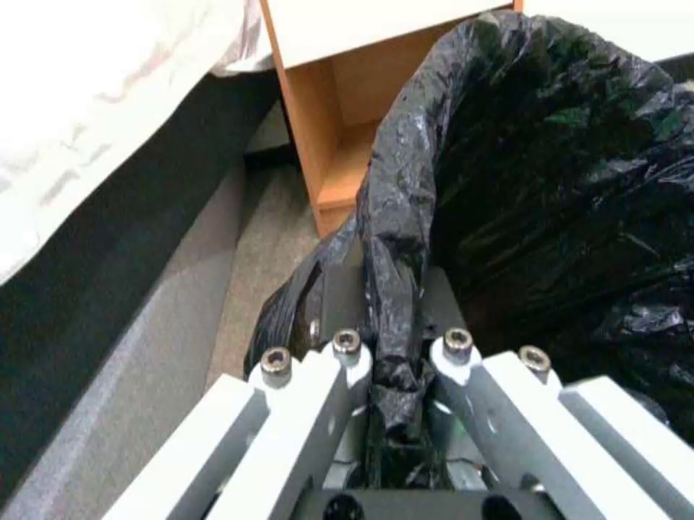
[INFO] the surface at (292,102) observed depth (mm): 638
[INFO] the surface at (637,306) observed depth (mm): 185
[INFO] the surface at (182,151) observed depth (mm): 486
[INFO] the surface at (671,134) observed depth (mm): 163
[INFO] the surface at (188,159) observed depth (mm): 501
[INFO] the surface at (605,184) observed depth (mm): 178
